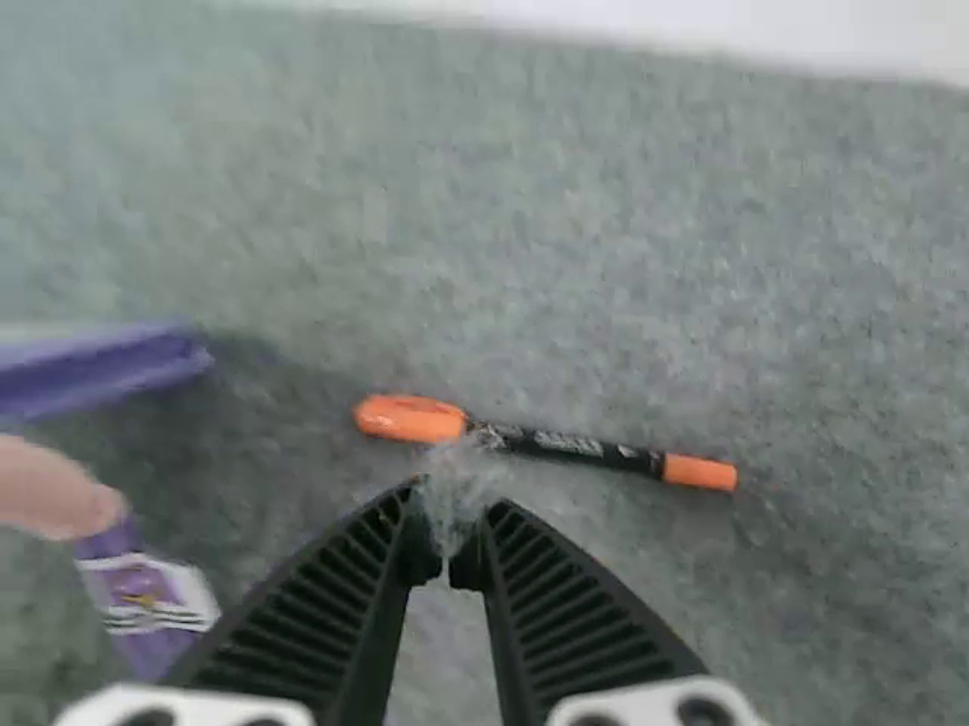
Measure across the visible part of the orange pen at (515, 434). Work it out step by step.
True size ≈ 14.3 cm
Opposite edges: (356, 409), (736, 470)
Size in the image = √((736 - 356)² + (470 - 409)²) = 385 px
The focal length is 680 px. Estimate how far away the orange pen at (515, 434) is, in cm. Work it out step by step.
Depth = focal length × true size / size in the image = 680 × 14.3 / 385 = 25.3 cm
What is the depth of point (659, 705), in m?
0.073
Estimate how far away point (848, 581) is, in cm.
24.1
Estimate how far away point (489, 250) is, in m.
0.305
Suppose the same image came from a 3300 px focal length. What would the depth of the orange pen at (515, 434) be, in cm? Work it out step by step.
Depth = focal length × true size / size in the image = 3300 × 14.3 / 385 = 122.6 cm
